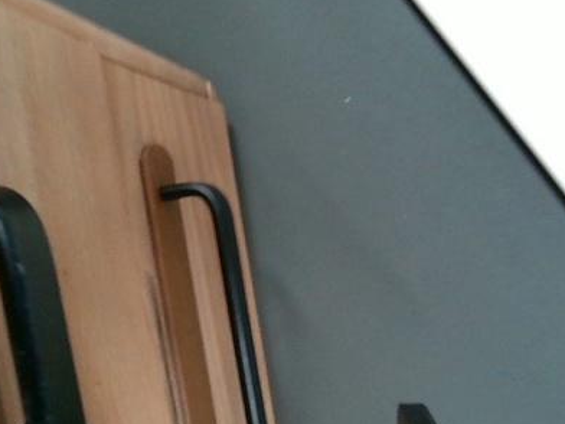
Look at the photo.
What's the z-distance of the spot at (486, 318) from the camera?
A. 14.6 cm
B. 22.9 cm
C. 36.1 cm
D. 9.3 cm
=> C
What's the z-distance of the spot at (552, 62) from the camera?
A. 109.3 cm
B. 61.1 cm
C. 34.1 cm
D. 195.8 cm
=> C
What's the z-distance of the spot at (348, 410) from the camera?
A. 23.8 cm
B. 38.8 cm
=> B
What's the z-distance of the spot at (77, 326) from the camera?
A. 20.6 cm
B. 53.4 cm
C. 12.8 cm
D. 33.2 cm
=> A
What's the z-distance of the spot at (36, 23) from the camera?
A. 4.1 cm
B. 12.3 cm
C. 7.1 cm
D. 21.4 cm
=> D
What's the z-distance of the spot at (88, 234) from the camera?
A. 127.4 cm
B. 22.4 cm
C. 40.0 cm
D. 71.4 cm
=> B
